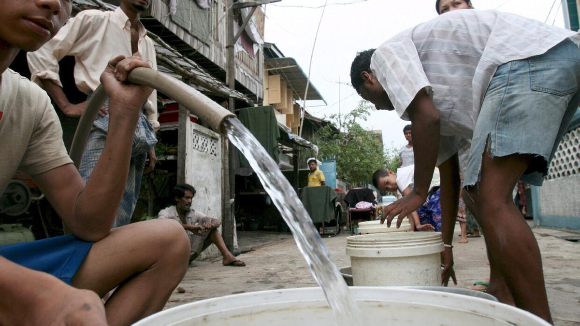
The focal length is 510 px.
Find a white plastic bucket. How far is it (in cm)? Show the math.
Pixel: (323, 316)
Opposite edges: (137, 322), (540, 319)
Size in pixels = √((540 − 137)² + (322 − 319)²) = 403 px
True size ≈ 40.0 cm
Distance from the camera = focal length × true size / size in pixels = 510 × 40.0 / 403 = 50.6 cm
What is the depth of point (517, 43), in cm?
69.6
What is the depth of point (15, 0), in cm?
47.4
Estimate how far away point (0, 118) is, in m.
0.560
